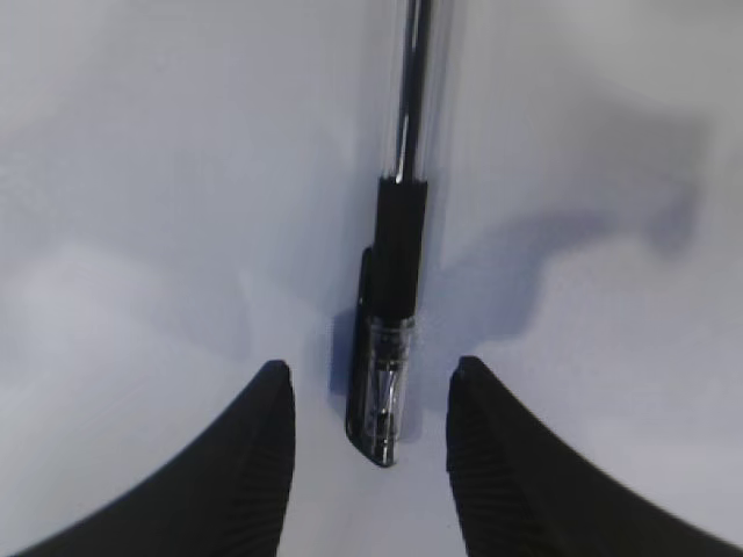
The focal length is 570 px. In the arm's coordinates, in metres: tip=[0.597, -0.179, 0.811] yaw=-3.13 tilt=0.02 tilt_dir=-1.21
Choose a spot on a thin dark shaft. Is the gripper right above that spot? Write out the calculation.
Thin dark shaft: at (419, 40)
Spot straight below the gripper: (368, 360)
Error right in the picture ≈ 0.010 m
Error up in the picture ≈ 0.066 m
Picture right, in the arm's axes = (cos(yaw), sin(yaw)) = (cos(-3.13), sin(-3.13)) = (-1.000, -0.012)
Picture up, in the arm's axes = (-sin(yaw), cos(yaw)) = (0.012, -1.000)
Move = error right × picture right + error up × picture up = 0.010 × (-1.000, -0.012) + 0.066 × (0.012, -1.000) = (-0.009, -0.066) m
Goal = tip + move = (0.597, -0.179) + (-0.009, -0.066) = (0.588, -0.245) m
Length of the move = √((-0.009)² + (-0.066)²) = 0.067 m
Lined up (within 0.02 m)? 0.067 ≥ 0.02, so no
